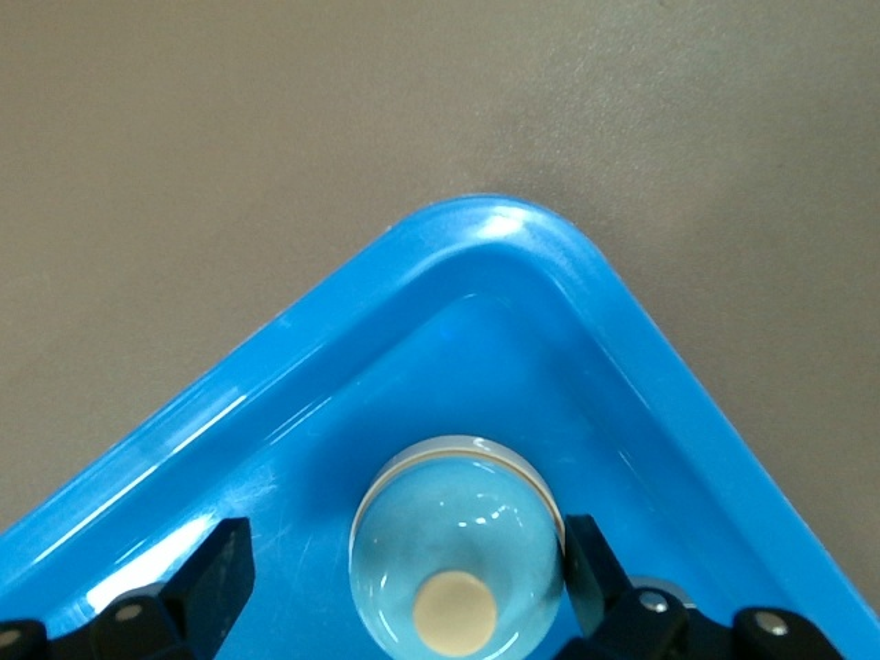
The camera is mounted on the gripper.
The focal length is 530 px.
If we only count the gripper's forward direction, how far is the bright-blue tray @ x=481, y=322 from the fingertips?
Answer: 0.7 cm.
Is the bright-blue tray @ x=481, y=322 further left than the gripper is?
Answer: No.
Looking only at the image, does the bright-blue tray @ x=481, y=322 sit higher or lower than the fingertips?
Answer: Higher.
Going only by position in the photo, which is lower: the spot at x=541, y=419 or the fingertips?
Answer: The fingertips.
